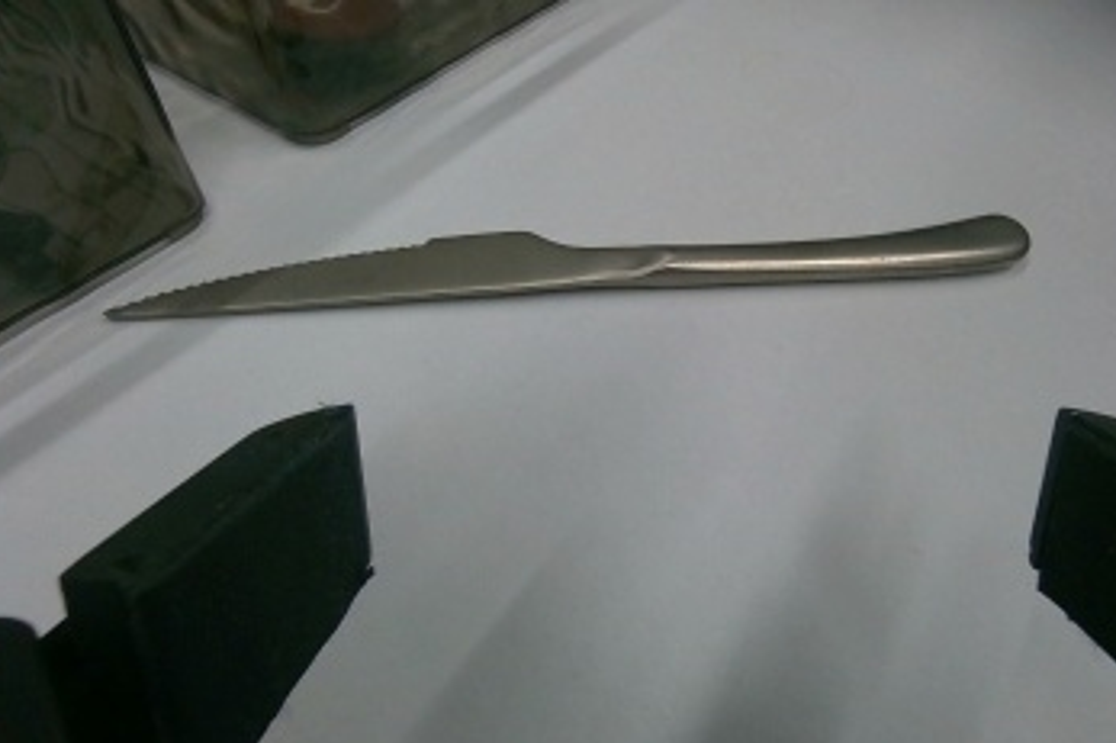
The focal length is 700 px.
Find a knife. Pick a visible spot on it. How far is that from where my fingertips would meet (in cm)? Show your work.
Where the fingertips would meet: pixel (696, 432), depth ≈ 11.4 cm
Knife: pixel (599, 268), depth ≈ 17.7 cm
Forward = object depth - fingertip depth = 17.7 - 11.4 = 6.3 cm
Right of the fingertips ≈ -1.9 cm
Down from the fingertips ≈ -3.7 cm
Distance = √(forward² + right² + down²) = √(6.3² + (-1.9)² + (-3.7)²) = 7.5 cm
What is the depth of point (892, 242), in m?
0.191
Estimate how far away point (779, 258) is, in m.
0.183
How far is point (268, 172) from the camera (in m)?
0.192
